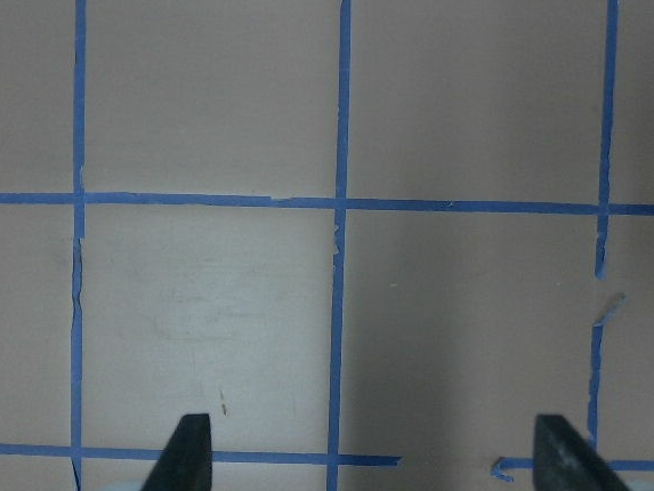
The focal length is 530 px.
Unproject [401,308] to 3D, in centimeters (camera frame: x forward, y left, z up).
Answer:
(49.3, -6.9, -5.9)

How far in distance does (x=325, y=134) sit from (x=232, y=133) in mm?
86

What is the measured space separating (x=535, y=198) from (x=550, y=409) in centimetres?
19.8

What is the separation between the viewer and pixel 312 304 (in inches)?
19.40

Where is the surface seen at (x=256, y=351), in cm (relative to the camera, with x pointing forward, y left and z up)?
(49.6, 6.6, -9.8)

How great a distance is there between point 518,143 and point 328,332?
248mm

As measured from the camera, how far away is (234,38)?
1.574 feet

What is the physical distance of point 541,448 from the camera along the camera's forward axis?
0.141 meters

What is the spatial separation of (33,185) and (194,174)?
149mm

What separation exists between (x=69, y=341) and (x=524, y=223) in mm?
437

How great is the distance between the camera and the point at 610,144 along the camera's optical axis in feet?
1.587

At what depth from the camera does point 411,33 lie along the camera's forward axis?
0.479m

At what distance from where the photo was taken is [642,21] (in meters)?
0.478

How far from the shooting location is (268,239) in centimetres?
49.0

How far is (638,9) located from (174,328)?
20.37 inches

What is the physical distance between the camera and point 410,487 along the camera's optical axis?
502 mm

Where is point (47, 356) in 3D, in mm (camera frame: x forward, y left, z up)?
(496, 261, -104)

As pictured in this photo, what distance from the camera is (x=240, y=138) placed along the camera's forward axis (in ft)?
1.590
